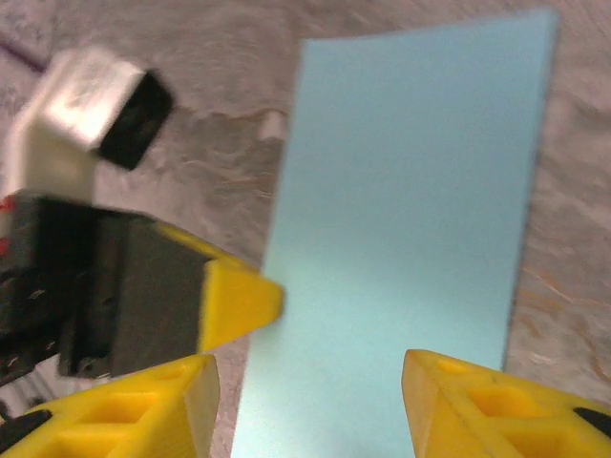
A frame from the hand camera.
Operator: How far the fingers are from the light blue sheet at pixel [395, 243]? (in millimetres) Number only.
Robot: 82
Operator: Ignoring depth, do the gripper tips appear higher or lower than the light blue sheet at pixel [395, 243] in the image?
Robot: lower
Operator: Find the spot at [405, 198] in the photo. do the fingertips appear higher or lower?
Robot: lower
